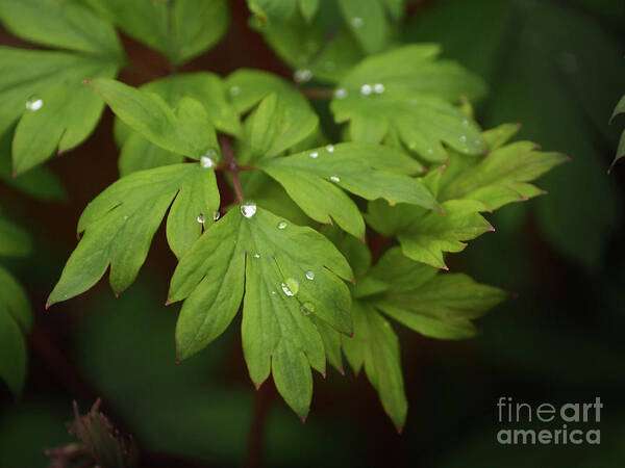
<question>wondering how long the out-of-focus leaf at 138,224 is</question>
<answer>0.05 m</answer>
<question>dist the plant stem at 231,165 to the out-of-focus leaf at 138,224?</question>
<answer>0.03 m</answer>
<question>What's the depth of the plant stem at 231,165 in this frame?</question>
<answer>0.20 m</answer>
